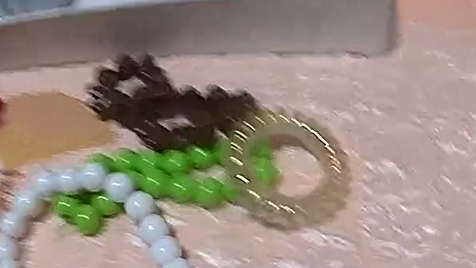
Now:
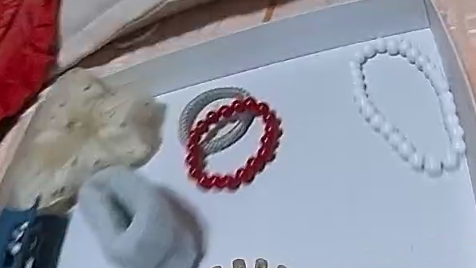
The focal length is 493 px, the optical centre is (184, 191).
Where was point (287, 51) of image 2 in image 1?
out of view
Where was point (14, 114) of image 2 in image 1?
out of view
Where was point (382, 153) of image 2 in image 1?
out of view
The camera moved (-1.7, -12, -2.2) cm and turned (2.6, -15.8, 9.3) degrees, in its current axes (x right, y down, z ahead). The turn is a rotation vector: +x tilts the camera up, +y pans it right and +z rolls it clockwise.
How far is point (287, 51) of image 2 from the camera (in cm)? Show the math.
Match in image 1: out of view, so can't triangulate
Estimated depth: about 34.2 cm
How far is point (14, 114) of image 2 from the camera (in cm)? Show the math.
Match in image 1: out of view, so can't triangulate
Estimated depth: about 48.3 cm
